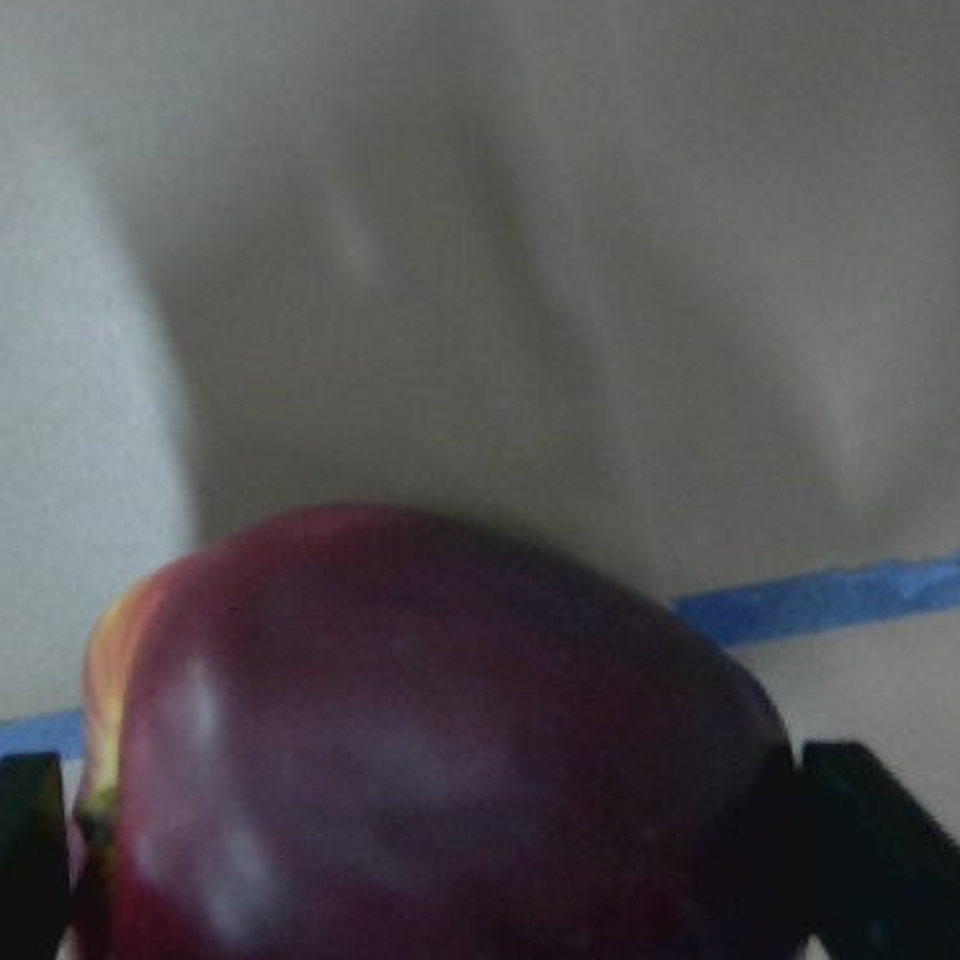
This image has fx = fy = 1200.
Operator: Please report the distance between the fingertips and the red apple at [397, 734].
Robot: Estimated at 0.021 m.
